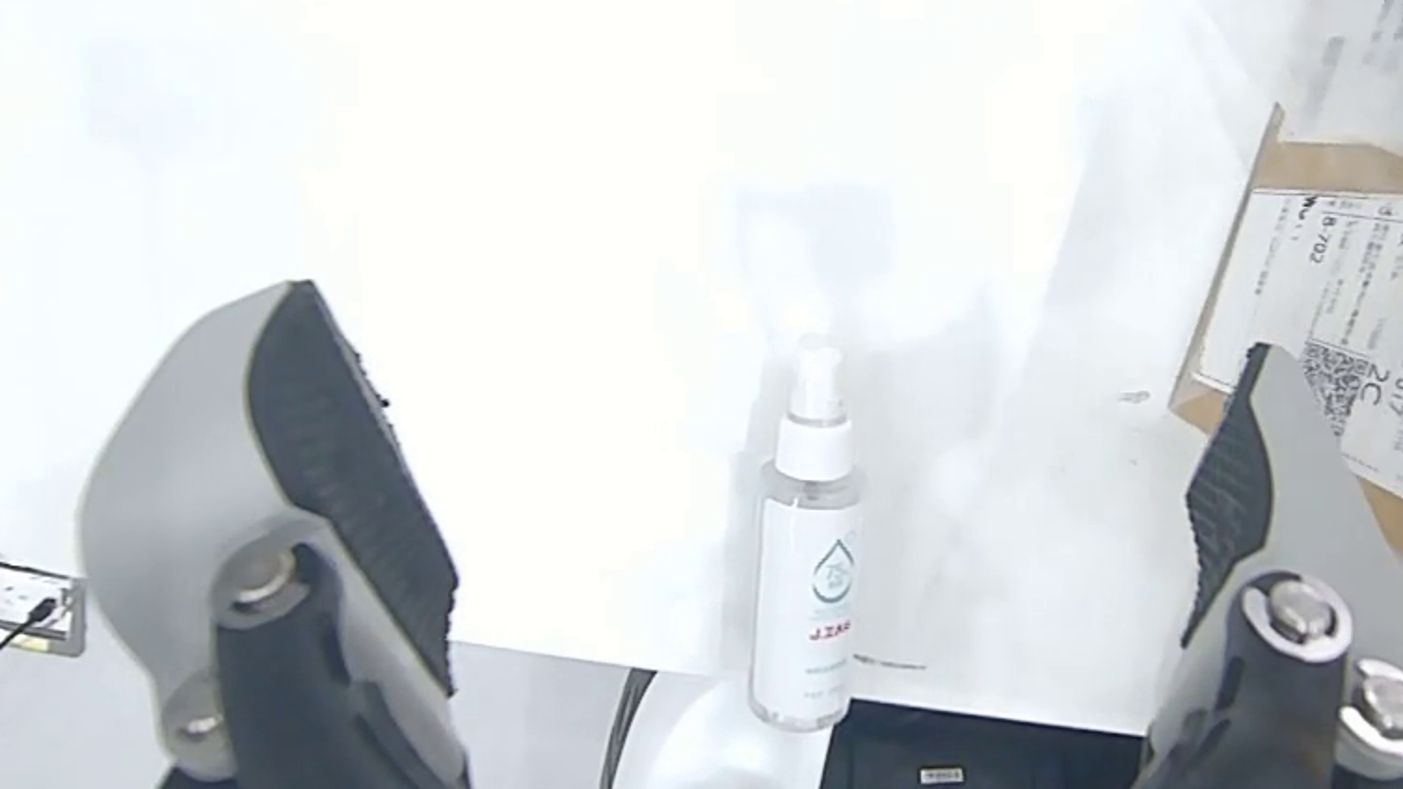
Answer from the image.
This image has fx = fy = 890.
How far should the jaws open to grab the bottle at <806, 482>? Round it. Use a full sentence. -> In reality, the bottle at <806, 482> is 3 centimeters wide.
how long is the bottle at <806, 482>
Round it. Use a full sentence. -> The object referred to as the bottle at <806, 482> is roughly 14 centimeters long.
